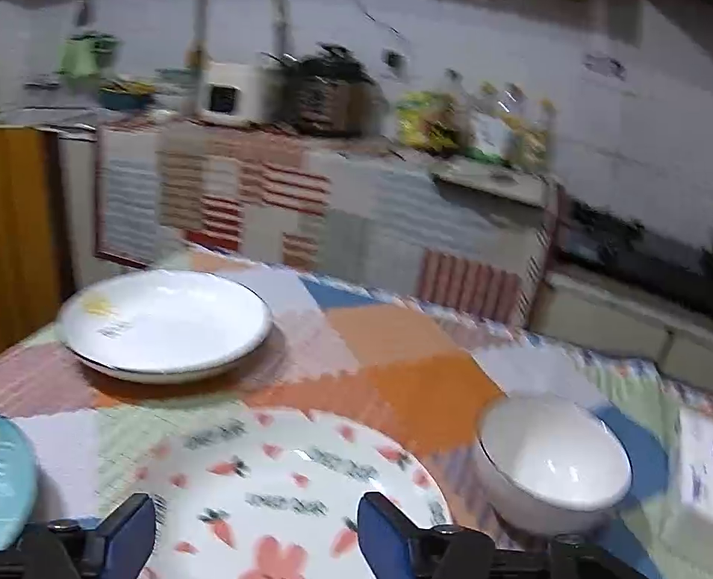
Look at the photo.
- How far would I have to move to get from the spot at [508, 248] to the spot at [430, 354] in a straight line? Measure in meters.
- 0.826m
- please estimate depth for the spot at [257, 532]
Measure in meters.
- 0.322m
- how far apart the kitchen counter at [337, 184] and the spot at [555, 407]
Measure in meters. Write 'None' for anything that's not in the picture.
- 1.094m
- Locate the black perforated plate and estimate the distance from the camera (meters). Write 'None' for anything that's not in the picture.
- None
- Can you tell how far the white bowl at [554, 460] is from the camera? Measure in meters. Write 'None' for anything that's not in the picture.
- 0.400m
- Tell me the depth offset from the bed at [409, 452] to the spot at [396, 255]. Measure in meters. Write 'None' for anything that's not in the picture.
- None
